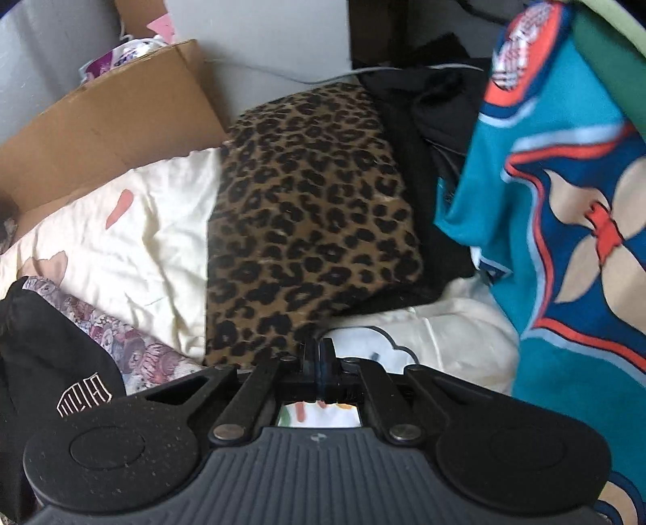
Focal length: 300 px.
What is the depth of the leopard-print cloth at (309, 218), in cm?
28.4
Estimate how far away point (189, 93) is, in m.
0.322
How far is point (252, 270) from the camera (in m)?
0.252
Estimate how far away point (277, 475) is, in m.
0.042
